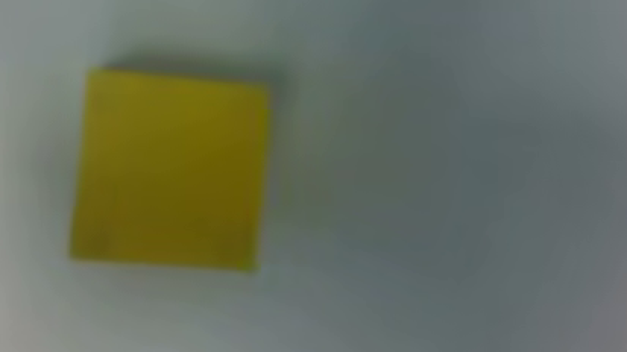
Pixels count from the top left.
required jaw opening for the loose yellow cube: 38 millimetres
